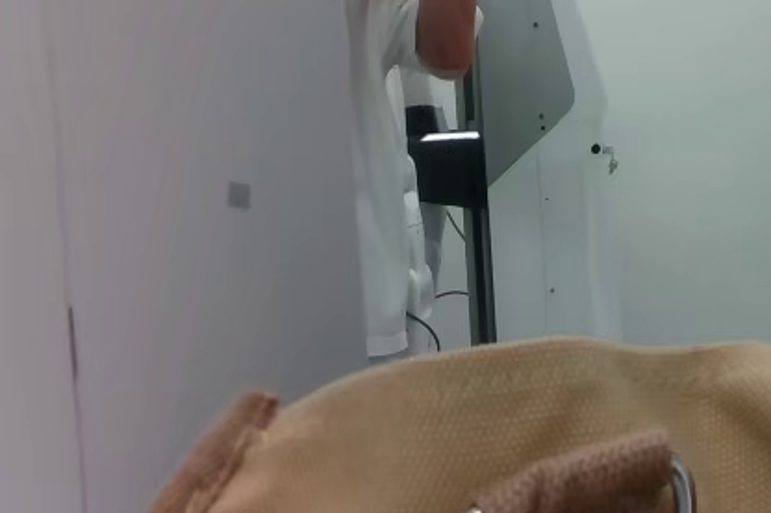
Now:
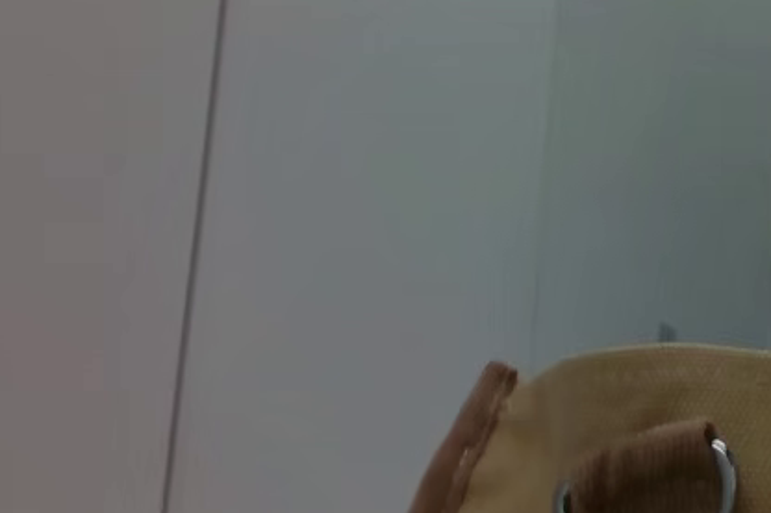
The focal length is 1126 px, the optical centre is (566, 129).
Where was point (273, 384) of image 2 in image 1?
out of view
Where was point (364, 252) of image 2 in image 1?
out of view
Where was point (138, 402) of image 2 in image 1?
out of view
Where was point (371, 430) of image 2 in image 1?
out of view
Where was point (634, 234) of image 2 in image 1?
[181, 89]
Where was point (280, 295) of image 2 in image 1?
out of view
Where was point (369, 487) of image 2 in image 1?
out of view
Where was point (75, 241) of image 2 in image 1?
out of view
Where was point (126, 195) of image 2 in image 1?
out of view
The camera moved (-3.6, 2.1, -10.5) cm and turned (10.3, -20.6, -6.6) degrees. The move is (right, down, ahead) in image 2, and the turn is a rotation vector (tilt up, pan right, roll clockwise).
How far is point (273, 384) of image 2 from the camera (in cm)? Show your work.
In image 1: out of view, so can't triangulate
Depth ≈ 65.5 cm
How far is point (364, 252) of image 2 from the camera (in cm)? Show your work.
In image 1: out of view, so can't triangulate
Depth ≈ 72.0 cm
